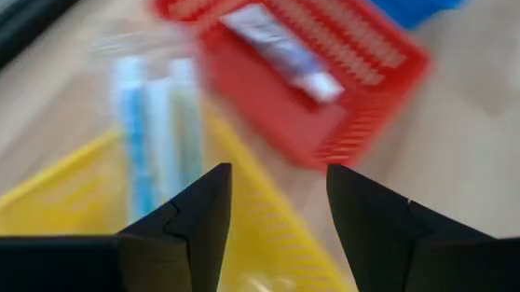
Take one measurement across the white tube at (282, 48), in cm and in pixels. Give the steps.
Physical size ≈ 10.5 cm
Edges: (238, 10), (337, 97)
Apparent size = √((337 - 238)² + (97 - 10)²) = 132 px
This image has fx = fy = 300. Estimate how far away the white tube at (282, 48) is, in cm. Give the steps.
Depth = focal length · physical size / apparent size = 300 · 10.5 / 132 = 23.9 cm
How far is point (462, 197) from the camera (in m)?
0.230
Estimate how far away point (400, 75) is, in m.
0.210
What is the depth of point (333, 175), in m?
0.099
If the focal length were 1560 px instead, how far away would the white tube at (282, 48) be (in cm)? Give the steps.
Depth = focal length · physical size / apparent size = 1560 · 10.5 / 132 = 124.1 cm
